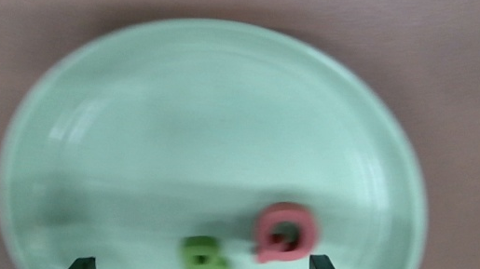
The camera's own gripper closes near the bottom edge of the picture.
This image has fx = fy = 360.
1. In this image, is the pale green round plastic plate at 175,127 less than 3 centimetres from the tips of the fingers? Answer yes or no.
no
